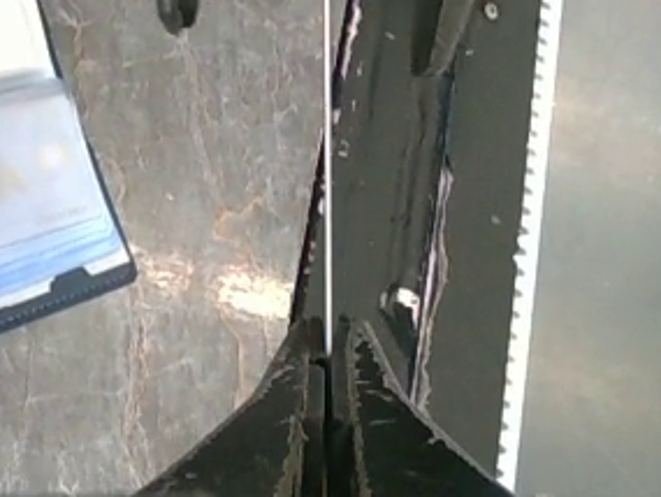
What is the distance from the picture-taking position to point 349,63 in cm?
42.5

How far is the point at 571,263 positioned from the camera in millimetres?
475

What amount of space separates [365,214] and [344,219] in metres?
0.011

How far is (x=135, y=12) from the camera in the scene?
0.375m

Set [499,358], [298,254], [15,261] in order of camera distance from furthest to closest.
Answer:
1. [499,358]
2. [298,254]
3. [15,261]

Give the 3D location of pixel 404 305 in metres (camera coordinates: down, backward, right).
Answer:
(0.026, -0.417, 0.034)

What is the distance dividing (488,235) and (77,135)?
206 mm

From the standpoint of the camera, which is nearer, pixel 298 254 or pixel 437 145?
pixel 298 254

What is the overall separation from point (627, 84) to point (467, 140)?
5.17 inches

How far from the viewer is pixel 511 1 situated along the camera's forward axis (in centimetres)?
48.1

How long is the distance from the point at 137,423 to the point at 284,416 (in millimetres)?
263

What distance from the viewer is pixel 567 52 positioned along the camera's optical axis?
498 millimetres

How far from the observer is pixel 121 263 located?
0.352m

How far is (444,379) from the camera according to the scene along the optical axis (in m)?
0.420

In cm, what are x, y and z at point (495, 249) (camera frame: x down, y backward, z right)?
(0.0, -44.9, 8.1)

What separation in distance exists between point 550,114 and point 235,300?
21.1 cm

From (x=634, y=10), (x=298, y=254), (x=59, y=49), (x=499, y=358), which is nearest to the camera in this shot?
(x=59, y=49)

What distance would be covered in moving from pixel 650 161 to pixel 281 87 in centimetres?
23.6

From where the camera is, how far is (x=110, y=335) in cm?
34.9

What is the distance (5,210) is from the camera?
1.070 ft

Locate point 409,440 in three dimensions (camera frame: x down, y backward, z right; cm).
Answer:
(1.9, -9.3, 0.8)

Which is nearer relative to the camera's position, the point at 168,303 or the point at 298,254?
the point at 168,303

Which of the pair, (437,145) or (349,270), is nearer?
(349,270)
